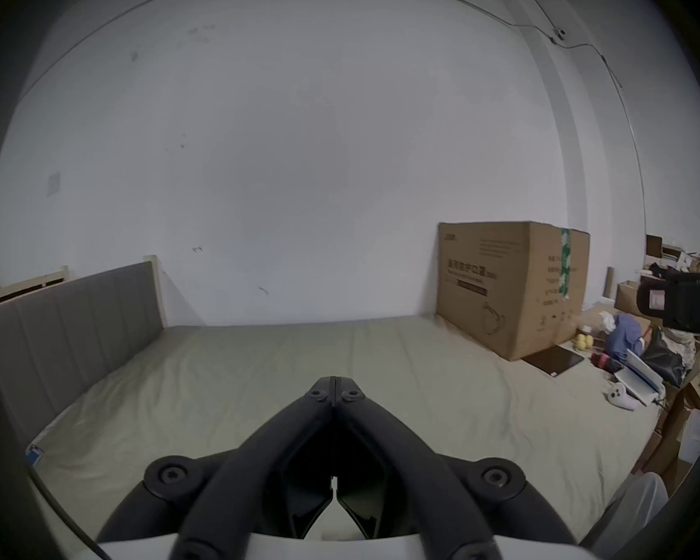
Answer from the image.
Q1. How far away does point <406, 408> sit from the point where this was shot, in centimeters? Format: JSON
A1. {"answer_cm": 53.8}

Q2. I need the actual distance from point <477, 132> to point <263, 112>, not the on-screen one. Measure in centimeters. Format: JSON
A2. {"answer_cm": 123.4}

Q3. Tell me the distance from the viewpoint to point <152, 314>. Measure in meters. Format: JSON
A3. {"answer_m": 0.866}

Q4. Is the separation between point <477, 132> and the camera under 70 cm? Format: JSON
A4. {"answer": false}

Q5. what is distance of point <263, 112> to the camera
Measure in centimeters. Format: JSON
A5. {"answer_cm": 92.3}

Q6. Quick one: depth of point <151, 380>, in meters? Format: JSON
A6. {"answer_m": 0.541}

